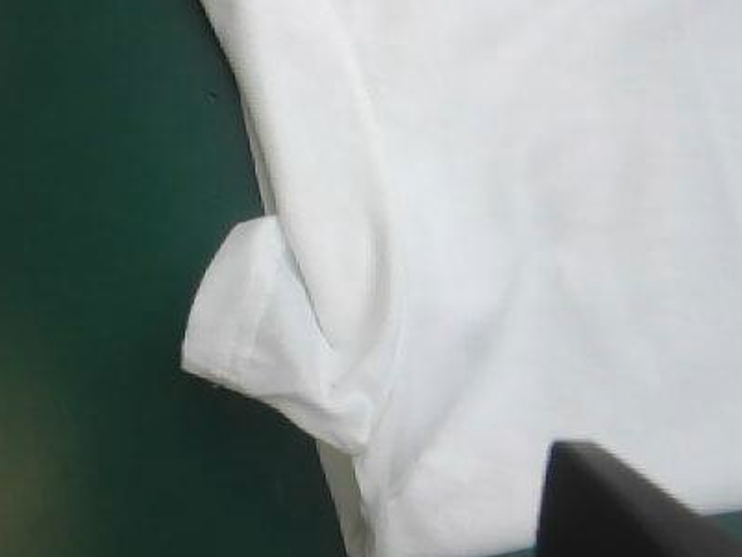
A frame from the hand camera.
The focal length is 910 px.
In this image, the T-shirt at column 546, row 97 sits on the gripper's right.
The gripper's remaining advance to be level with the T-shirt is 20.1 cm.
